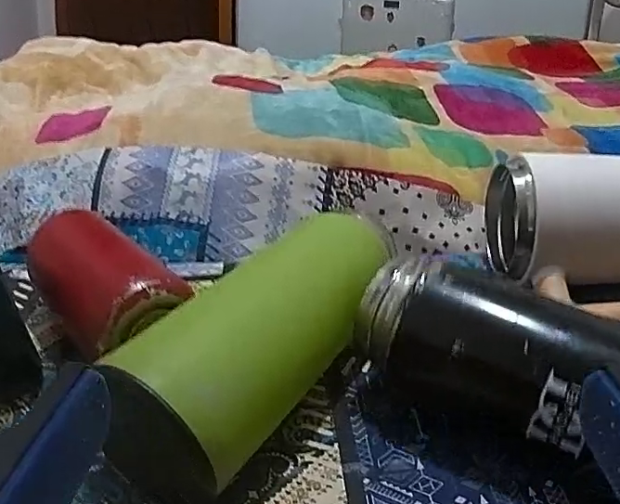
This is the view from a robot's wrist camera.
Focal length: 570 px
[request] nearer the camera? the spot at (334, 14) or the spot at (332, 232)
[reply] the spot at (332, 232)
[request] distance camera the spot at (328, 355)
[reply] about 244 millimetres
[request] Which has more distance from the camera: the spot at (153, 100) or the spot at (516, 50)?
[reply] the spot at (516, 50)
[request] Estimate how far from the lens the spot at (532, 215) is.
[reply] about 294 millimetres
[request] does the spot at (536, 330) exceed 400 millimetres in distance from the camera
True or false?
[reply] false
